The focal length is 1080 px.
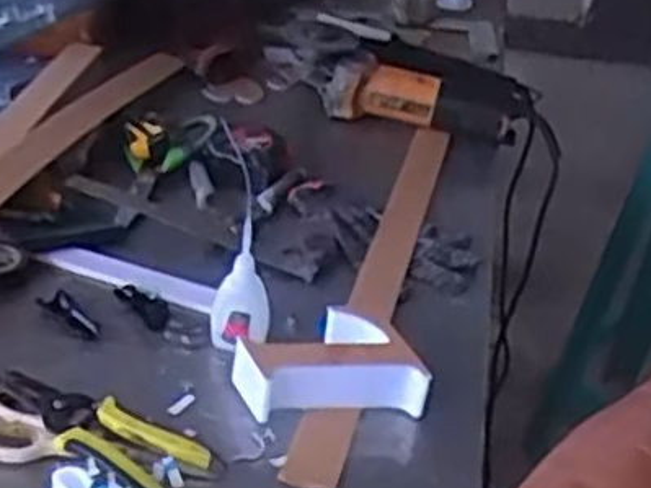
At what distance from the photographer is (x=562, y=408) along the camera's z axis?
6.861 ft

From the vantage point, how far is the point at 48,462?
720mm

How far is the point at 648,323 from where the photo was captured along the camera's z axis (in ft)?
7.123

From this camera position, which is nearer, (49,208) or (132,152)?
(49,208)

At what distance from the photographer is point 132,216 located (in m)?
1.017

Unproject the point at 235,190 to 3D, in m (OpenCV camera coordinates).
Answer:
(-0.090, -0.054, 1.087)

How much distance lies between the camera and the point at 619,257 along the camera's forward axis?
182.0 centimetres

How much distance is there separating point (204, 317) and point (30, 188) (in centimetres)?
22.4

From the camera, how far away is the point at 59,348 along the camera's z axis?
2.722 feet

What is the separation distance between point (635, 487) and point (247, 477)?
16.00 inches

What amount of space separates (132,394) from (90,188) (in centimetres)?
30.0

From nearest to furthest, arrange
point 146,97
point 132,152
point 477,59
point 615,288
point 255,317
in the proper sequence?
1. point 255,317
2. point 132,152
3. point 146,97
4. point 477,59
5. point 615,288

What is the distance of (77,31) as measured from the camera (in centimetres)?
133.3

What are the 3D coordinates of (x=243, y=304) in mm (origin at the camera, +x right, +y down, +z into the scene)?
(-64, 47, 844)

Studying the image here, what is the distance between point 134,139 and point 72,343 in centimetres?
33.5

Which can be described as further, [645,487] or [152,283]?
[152,283]

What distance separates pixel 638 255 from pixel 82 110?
1099 millimetres

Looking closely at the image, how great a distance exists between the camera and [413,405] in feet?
2.661

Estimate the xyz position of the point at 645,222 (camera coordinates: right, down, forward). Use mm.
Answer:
(522, -34, 1802)

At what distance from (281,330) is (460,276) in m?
0.196

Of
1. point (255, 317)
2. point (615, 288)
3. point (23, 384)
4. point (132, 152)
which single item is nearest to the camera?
point (23, 384)

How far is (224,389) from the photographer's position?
0.823 metres

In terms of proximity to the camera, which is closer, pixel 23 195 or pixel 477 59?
pixel 23 195
